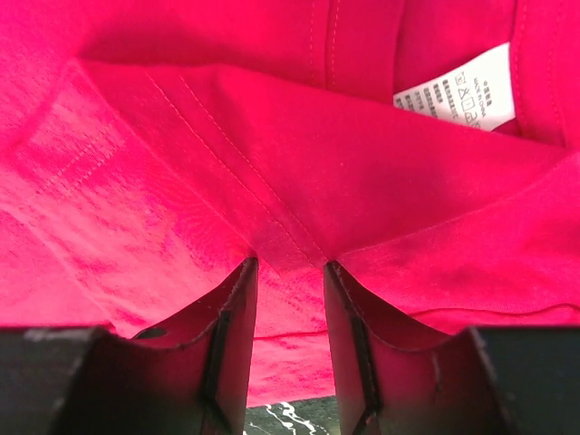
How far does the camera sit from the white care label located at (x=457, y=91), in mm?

Approx. 105 mm

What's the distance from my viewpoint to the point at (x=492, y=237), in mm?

Approx. 129 mm

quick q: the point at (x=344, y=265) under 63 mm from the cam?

Nope

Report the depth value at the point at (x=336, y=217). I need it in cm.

Approx. 12.7 cm

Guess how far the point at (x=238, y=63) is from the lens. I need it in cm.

Approx. 10.7 cm

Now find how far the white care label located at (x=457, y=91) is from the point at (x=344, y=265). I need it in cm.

Approx. 7.4 cm

